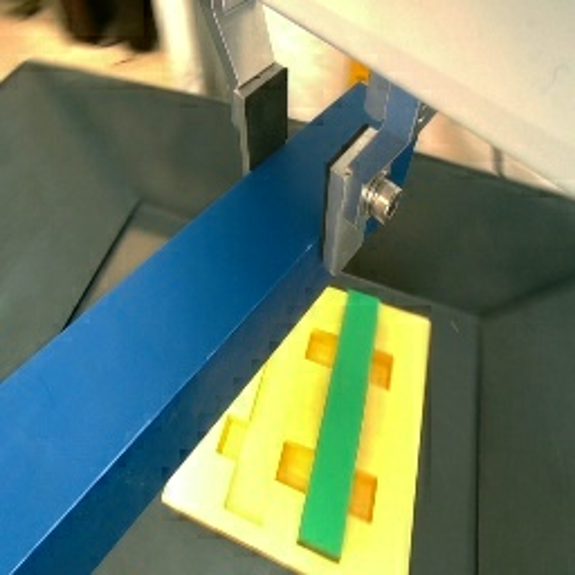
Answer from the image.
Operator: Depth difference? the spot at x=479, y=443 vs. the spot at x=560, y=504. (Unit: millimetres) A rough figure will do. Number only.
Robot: 81
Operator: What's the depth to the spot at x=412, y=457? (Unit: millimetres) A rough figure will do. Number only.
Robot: 344
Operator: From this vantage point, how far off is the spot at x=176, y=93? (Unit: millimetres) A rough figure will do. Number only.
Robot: 453
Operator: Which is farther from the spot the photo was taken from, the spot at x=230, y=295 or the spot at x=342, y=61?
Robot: spot at x=342, y=61
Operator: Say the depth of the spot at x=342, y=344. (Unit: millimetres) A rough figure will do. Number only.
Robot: 369
